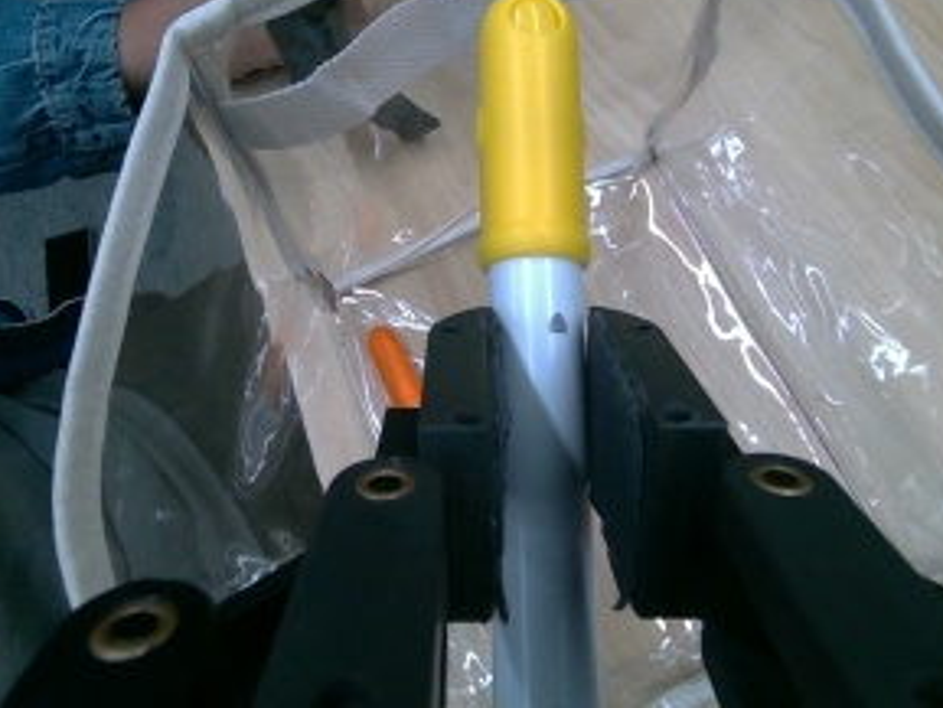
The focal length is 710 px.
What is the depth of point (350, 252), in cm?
37.9
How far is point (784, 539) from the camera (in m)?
0.06
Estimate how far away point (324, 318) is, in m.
0.36
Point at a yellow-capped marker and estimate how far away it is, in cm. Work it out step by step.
Location: (533, 138)
Edge pixels: (477, 128), (581, 124)
Size in the image = √((581 − 477)² + (128 − 124)²) = 104 px
Physical size ≈ 1.9 cm
Distance = focal length × physical size / size in the image = 710 × 1.9 / 104 = 13.0 cm
